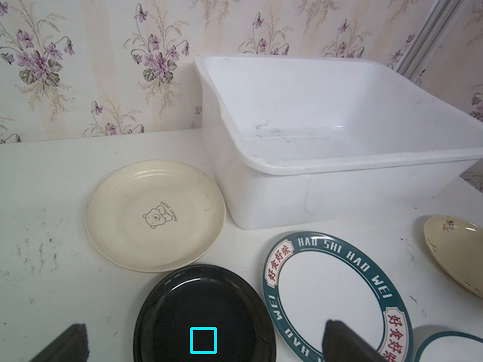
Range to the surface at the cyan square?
0.269m
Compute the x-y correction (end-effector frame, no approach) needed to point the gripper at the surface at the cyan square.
0.002m left and 0.165m down
